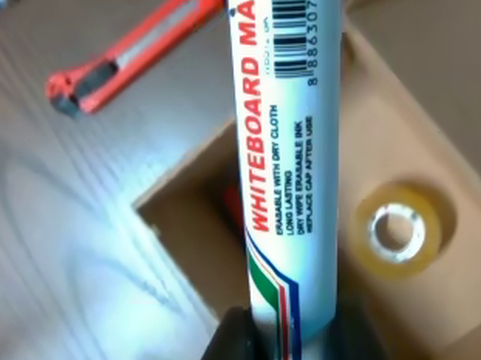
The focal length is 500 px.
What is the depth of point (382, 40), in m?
0.224
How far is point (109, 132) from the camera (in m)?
0.356
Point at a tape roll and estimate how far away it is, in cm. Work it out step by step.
Location: (393, 230)
Endpoints: (363, 265), (429, 200)
Span in the image = √((429 − 363)² + (265 − 200)²) = 93 px
Actual span ≈ 5.8 cm
Depth = focal length × actual span ÷ span in the image = 500 × 5.8 ÷ 93 = 31.2 cm
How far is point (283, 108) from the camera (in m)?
0.067
